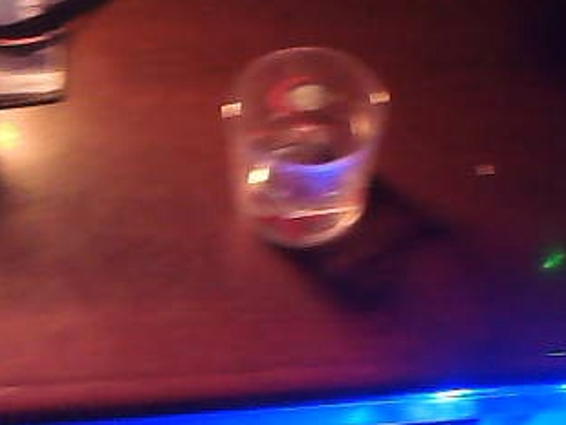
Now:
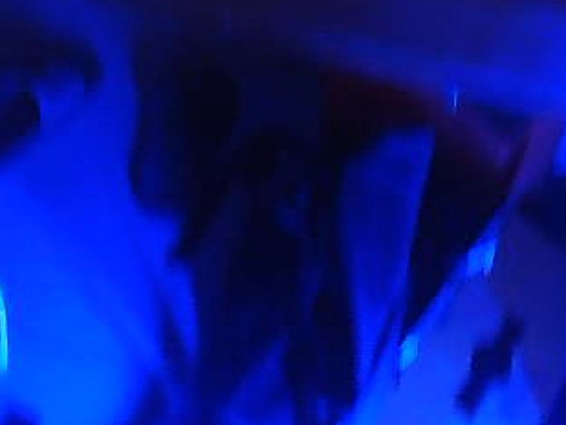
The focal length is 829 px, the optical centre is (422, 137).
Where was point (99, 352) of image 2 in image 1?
out of view
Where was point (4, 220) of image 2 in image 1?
out of view
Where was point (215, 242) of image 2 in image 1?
hidden
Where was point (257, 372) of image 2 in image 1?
out of view
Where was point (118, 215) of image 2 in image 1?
out of view
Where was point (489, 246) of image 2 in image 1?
hidden
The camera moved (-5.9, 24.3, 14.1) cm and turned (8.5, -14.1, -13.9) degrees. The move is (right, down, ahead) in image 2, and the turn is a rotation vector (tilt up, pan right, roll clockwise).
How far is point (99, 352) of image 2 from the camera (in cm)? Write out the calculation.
Same point in image 1: out of view, so can't triangulate
Depth by eye ≈ 99.4 cm
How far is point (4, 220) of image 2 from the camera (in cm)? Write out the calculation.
Same point in image 1: out of view, so can't triangulate
Depth by eye ≈ 109.2 cm
